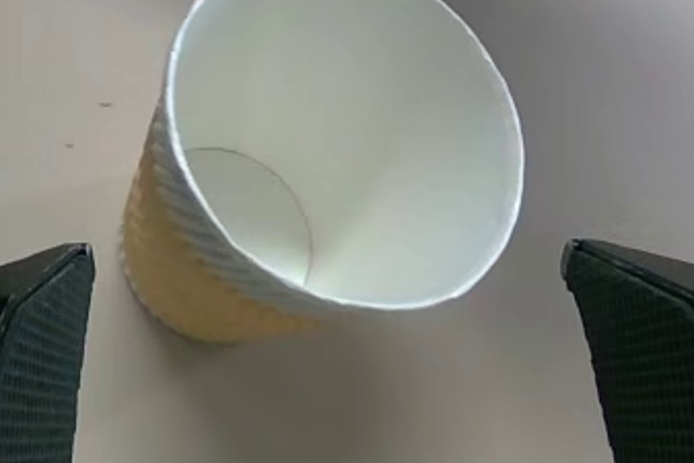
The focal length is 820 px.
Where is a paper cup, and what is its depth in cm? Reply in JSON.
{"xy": [328, 173], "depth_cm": 21.5}
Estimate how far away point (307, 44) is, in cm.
18.1
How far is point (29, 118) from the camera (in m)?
0.216
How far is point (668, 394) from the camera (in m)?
0.080
